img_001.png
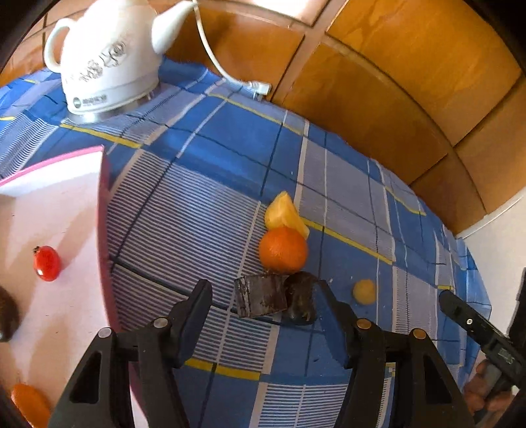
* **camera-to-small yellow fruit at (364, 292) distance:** 18.0 centimetres
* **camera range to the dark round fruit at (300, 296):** 14.4 centimetres
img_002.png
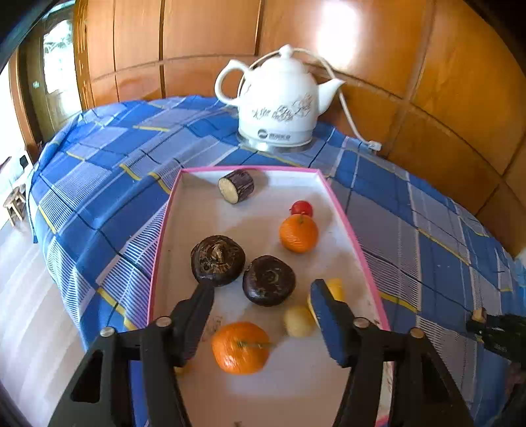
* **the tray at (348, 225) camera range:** 20.1 centimetres
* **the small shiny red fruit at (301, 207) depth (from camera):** 22.0 centimetres
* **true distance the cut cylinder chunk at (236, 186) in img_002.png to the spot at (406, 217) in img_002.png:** 28.2 centimetres
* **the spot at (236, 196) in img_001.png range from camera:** 18.7 centimetres
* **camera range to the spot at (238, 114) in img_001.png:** 24.8 centimetres
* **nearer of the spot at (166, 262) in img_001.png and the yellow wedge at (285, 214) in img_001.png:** The spot at (166, 262) in img_001.png
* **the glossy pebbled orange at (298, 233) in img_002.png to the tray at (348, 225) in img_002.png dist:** 6.0 centimetres
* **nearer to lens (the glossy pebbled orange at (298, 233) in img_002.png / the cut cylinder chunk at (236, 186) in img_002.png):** The glossy pebbled orange
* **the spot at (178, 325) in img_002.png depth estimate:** 7.0 centimetres
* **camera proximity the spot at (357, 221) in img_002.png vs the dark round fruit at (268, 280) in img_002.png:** The dark round fruit at (268, 280) in img_002.png
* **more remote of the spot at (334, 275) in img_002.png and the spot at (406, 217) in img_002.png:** The spot at (406, 217) in img_002.png
